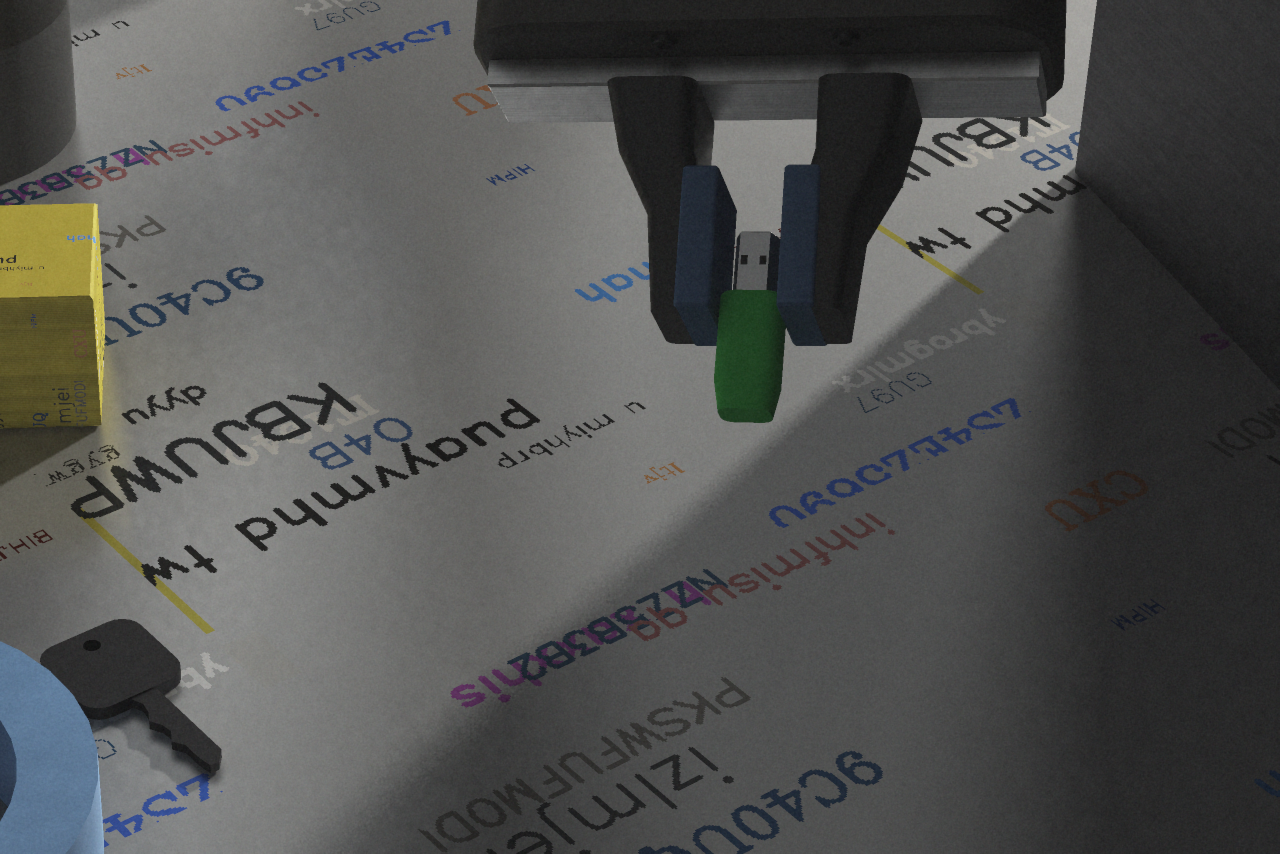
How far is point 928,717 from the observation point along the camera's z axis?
2.479 feet

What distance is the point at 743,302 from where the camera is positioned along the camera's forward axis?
2.057 feet

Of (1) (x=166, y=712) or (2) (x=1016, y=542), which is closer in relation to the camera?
(1) (x=166, y=712)

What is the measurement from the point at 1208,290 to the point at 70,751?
34.2 cm

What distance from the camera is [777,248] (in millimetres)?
634

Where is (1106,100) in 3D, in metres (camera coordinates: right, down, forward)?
(0.126, -0.088, 0.924)

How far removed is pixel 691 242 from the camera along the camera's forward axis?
626mm

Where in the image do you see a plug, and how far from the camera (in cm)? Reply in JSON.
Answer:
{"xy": [750, 334], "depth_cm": 62.5}

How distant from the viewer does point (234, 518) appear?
2.643ft

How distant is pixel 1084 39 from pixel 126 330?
1.024 feet

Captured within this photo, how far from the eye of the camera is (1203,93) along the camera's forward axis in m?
0.874

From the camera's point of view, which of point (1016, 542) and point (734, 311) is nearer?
point (734, 311)

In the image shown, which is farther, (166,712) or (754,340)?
(166,712)

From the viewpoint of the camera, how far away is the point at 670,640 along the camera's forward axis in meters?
0.774

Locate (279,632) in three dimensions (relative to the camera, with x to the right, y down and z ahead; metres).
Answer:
(-0.081, 0.046, 0.771)

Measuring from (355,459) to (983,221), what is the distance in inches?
7.89

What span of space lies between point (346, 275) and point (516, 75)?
25.4cm

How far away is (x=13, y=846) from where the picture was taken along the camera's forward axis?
2.217ft
